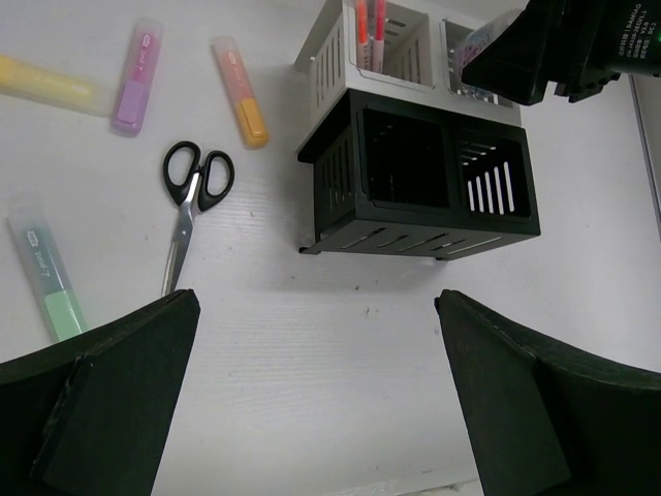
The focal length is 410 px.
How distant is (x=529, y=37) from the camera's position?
28.7 cm

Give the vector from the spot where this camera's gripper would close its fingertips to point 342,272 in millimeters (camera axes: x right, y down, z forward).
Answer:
(15, 3, 271)

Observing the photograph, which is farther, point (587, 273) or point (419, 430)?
point (587, 273)

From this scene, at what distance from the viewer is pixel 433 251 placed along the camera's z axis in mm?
420

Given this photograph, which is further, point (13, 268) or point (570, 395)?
point (13, 268)

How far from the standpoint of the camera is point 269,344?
0.377 meters

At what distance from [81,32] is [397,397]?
46.1cm

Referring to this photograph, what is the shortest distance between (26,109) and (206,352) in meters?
0.254

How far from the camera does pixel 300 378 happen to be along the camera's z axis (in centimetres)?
38.2

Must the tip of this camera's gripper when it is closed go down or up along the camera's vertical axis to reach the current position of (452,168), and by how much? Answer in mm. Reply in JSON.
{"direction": "up", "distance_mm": 87}

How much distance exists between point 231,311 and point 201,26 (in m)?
0.292

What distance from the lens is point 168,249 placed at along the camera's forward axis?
1.173 feet

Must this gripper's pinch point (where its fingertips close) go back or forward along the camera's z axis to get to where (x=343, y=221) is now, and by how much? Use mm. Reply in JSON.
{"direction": "forward", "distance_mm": 188}

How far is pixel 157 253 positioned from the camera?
35.4cm

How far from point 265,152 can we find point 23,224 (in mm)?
216

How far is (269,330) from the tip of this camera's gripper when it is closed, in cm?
24.3

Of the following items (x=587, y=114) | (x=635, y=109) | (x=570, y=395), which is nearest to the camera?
(x=570, y=395)

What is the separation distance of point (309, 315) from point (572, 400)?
1.110 ft

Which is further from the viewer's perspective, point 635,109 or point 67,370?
point 635,109

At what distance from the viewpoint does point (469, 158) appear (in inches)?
15.88

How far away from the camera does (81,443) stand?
0.082 meters

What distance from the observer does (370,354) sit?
1.363ft

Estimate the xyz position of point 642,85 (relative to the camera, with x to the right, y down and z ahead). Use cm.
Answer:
(57.5, -31.3, 74.4)

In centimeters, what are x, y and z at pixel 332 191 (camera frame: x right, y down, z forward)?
(-0.1, -5.6, 36.3)

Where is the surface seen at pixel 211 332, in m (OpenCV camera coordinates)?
(-0.109, 0.069, 0.359)

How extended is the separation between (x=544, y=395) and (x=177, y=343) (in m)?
0.106

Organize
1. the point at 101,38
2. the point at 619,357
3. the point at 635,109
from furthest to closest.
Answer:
the point at 635,109, the point at 619,357, the point at 101,38
